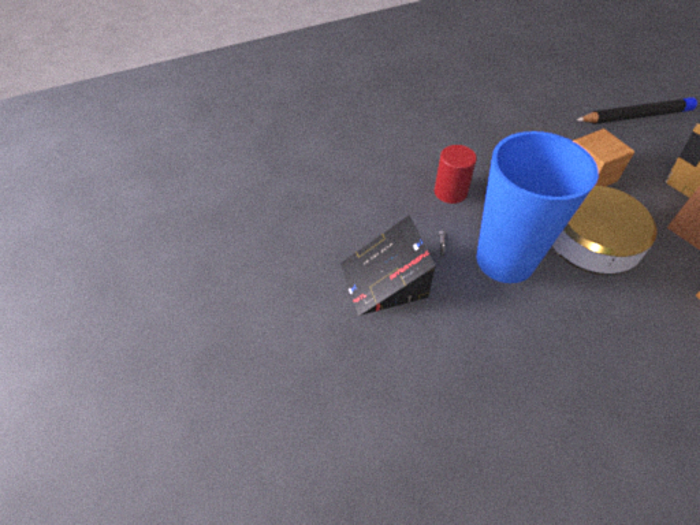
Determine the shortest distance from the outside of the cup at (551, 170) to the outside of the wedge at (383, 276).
~5cm
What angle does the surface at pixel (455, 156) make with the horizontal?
~0°
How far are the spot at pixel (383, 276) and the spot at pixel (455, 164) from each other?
~13cm
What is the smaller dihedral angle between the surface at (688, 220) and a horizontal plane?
~90°
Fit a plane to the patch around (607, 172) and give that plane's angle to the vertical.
~0°
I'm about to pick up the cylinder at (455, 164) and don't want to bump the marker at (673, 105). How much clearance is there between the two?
~18cm
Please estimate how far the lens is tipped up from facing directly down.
~38°
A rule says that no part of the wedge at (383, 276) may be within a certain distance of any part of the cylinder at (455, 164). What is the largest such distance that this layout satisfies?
~7cm
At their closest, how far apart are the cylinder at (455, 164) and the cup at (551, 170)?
~5cm
